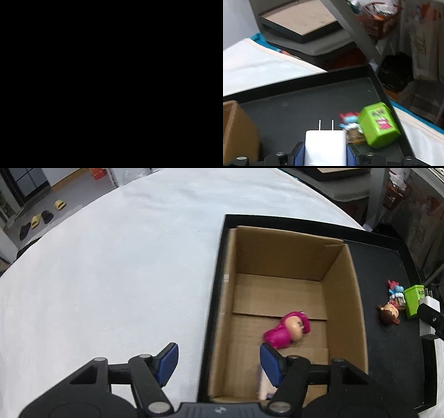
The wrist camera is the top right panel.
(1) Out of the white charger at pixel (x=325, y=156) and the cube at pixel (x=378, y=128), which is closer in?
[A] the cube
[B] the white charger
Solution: [B]
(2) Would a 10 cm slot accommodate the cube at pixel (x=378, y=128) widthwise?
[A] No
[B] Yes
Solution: [B]
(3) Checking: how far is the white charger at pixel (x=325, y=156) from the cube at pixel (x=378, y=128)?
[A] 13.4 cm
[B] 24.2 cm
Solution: [A]
